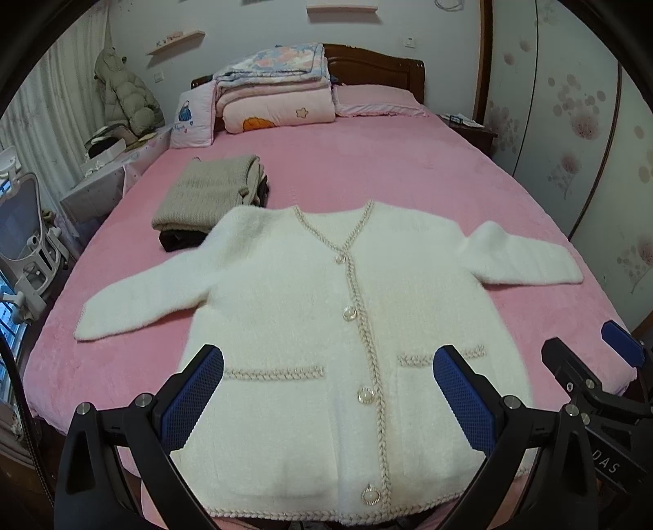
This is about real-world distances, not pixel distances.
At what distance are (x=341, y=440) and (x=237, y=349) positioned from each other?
19.6 cm

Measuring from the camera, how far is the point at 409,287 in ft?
1.358

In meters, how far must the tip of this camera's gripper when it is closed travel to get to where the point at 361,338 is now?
0.230

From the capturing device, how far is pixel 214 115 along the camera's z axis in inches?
42.45

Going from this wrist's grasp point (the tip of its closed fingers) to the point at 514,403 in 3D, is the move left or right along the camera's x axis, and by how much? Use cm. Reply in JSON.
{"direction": "right", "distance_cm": 6.5}

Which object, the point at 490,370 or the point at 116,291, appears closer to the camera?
the point at 490,370

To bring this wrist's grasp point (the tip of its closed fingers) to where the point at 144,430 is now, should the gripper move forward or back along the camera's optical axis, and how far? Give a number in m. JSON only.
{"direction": "back", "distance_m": 0.081}

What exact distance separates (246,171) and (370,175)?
0.382 m

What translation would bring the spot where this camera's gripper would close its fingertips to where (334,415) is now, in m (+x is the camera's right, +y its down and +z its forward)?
(0.011, 0.136, 0.142)

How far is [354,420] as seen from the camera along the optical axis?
26.5cm

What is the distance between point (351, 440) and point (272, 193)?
0.655m

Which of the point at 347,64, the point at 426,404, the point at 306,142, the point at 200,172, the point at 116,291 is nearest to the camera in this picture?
the point at 426,404

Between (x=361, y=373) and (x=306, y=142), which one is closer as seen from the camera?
(x=361, y=373)

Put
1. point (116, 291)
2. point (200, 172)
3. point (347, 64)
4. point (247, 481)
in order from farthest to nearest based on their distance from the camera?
1. point (347, 64)
2. point (200, 172)
3. point (116, 291)
4. point (247, 481)

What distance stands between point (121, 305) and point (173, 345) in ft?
0.658

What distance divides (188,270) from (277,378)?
0.301 meters

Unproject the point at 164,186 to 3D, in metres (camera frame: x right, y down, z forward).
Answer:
(-0.667, -0.366, 0.841)

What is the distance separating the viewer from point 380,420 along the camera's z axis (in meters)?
0.265

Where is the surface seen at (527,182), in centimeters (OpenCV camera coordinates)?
(141.0, -64.7, 126.3)

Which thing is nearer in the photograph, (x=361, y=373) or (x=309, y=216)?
(x=361, y=373)

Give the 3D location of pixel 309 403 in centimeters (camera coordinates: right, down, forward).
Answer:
(-2.0, 16.1, 28.7)

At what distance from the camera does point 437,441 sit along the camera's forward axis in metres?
0.239

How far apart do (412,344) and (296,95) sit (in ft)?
4.292

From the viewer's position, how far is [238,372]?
0.318m

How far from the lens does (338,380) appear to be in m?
0.306

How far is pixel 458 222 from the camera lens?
575 mm

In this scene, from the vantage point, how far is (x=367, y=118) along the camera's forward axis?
49.68 inches
